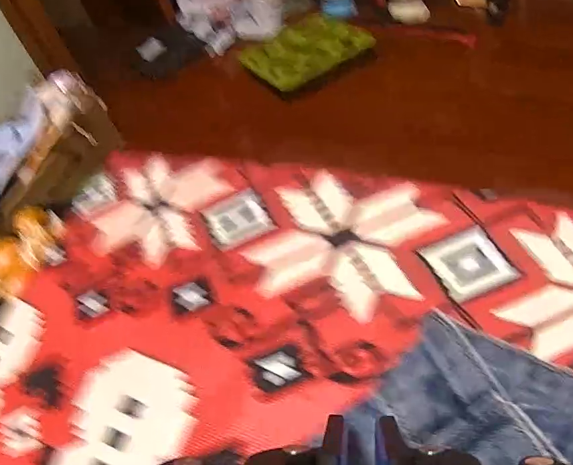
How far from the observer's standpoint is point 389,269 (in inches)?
9.14

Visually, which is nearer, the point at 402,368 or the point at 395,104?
the point at 402,368

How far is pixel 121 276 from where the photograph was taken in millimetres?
287

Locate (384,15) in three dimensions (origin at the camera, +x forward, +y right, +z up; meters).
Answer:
(1.422, 0.279, 0.682)

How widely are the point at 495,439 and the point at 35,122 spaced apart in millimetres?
1277

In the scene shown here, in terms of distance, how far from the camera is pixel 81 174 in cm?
124.4

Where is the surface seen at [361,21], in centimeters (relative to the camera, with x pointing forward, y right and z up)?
(144.7, 21.0, 66.5)

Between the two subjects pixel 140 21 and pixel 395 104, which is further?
pixel 140 21

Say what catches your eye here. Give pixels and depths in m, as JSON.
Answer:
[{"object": "wooden floor", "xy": [510, 120], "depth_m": 1.002}]

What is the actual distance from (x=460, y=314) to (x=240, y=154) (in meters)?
1.016

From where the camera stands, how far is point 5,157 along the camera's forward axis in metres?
1.128

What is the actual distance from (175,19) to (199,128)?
0.773 m

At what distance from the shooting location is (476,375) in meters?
0.172

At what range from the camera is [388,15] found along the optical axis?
1.414m

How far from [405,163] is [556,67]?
524 millimetres

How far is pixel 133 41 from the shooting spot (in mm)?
1962

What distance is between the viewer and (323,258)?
0.248 metres

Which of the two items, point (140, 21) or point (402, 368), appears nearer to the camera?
point (402, 368)
